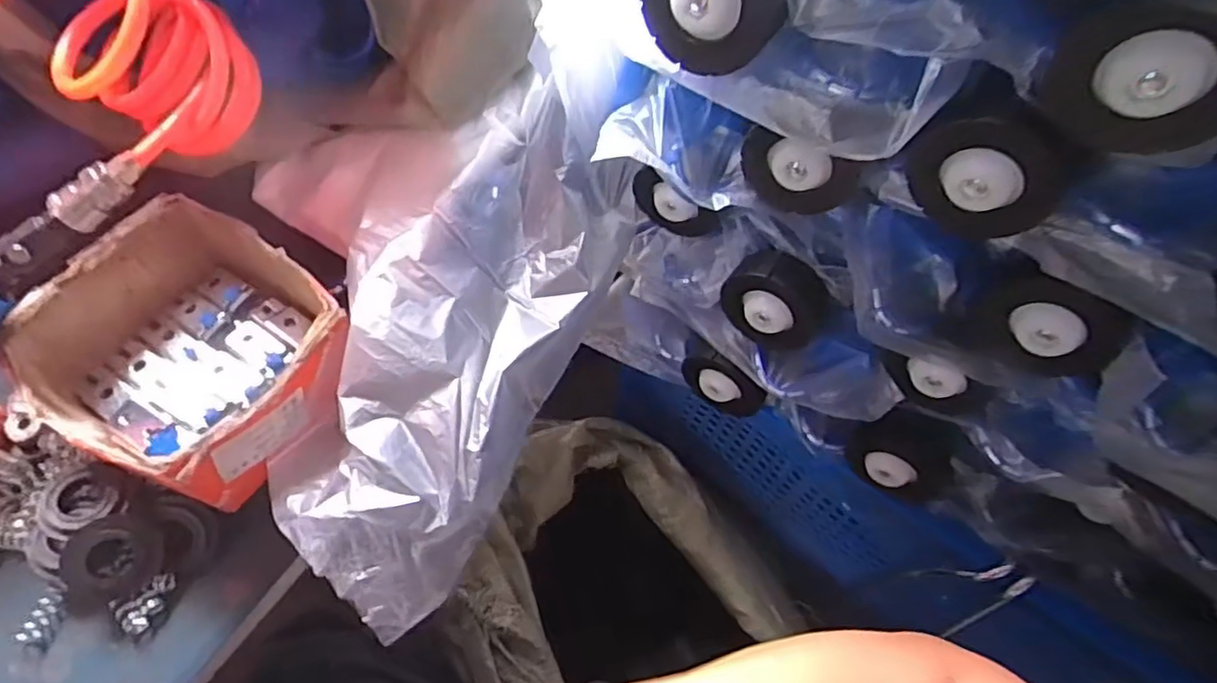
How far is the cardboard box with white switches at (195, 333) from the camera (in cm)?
40.2
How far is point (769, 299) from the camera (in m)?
0.42
